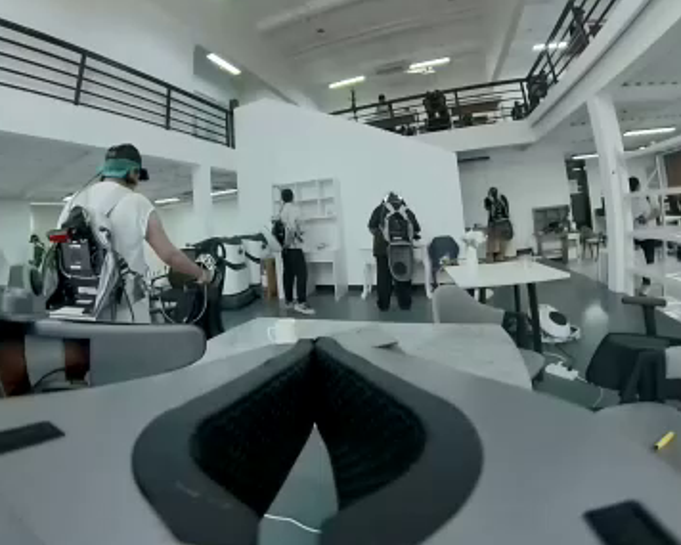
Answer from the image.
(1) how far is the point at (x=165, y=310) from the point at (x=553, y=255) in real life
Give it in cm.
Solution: About 741cm, straight-line.
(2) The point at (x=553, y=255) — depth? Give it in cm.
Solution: About 600cm.
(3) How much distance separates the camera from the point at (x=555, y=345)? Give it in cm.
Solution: Estimated at 223cm.
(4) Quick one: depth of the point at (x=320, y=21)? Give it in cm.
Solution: I'd say 519cm.
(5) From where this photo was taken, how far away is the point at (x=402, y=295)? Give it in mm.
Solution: 3643mm, roughly.
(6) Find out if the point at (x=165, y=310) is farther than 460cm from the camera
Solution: No.
